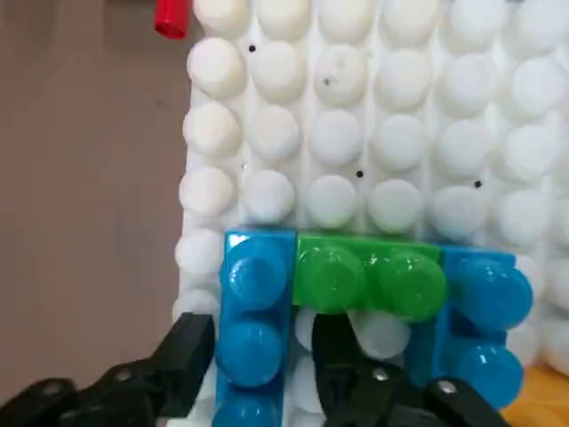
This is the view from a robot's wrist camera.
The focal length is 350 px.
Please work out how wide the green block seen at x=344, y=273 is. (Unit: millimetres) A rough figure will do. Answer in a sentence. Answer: The green block seen at x=344, y=273 is approximately 29 mm in width.
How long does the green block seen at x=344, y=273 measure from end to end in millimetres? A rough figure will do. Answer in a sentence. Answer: Judging from the image, the green block seen at x=344, y=273 is about 59 mm long.
